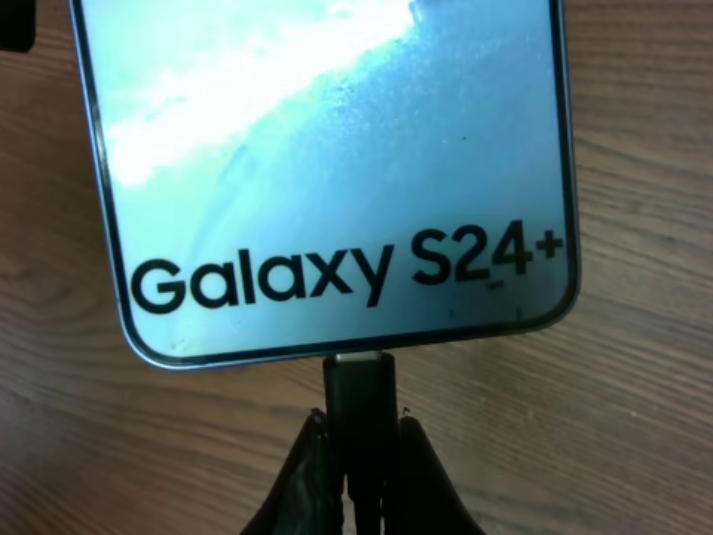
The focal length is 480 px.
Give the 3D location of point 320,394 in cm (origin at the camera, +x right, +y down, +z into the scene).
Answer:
(-1.8, 6.6, 25.2)

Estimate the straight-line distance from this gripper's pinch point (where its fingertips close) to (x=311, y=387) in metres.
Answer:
0.164

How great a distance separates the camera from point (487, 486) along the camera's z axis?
0.218 m

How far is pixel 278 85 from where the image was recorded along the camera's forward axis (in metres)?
0.071

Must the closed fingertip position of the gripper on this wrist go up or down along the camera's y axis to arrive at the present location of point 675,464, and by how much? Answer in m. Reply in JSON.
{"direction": "down", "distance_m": 0.048}

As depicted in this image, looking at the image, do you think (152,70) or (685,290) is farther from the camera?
(685,290)

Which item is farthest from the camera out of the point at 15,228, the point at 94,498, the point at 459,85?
the point at 15,228

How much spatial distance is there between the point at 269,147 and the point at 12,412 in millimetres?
350

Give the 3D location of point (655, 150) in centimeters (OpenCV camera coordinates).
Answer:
(13.5, -5.3, 20.9)

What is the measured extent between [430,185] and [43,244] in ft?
1.124

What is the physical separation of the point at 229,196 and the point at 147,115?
1.7 cm

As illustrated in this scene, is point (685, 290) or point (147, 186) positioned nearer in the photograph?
point (147, 186)

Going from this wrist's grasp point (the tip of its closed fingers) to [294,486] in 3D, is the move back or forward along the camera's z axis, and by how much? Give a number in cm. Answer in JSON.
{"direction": "back", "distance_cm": 2.8}

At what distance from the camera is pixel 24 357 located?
0.328 metres

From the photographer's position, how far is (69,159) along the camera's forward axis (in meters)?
0.334

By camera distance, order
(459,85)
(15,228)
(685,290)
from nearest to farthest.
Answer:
(459,85) → (685,290) → (15,228)

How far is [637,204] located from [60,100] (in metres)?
0.370

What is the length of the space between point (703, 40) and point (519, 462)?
20.8 cm

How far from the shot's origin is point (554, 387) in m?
0.213

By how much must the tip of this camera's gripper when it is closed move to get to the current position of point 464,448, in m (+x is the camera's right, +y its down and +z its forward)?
(0.046, 0.050, 0.129)

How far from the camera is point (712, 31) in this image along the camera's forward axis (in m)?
0.207

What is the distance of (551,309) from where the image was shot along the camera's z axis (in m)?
0.075

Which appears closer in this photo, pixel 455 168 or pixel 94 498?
pixel 455 168

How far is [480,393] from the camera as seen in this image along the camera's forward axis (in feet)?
0.735

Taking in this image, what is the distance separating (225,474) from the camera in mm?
266

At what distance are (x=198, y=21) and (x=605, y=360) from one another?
0.206 metres

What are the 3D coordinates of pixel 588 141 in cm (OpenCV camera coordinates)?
(10.9, -5.9, 22.0)
